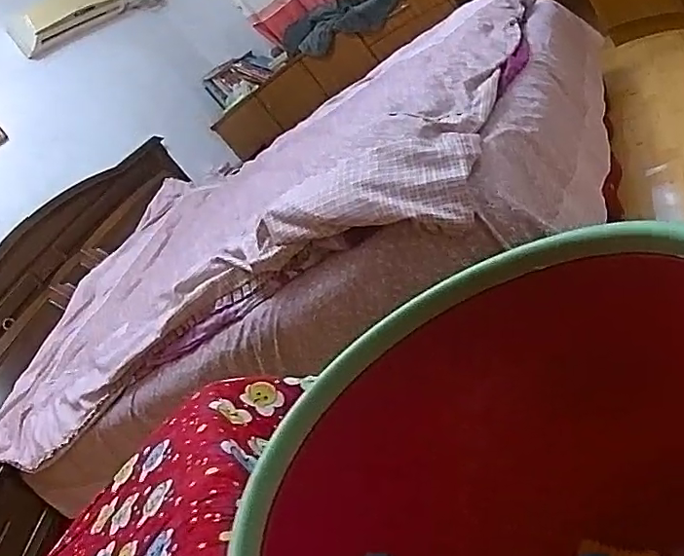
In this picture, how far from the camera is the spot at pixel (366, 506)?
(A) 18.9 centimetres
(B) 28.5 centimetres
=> B
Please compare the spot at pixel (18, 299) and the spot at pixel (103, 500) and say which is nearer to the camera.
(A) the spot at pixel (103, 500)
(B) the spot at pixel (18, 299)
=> A
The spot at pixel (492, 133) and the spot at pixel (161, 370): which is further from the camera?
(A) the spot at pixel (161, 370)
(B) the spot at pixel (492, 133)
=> A
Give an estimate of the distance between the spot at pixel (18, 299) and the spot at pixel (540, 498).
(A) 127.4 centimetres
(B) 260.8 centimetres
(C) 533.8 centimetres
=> B
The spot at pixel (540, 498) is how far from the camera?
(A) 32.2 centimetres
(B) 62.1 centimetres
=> A
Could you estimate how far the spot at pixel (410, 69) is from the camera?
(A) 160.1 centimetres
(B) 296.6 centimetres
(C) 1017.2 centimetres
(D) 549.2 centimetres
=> A
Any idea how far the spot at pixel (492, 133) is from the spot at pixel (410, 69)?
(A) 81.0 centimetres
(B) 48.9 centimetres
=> A
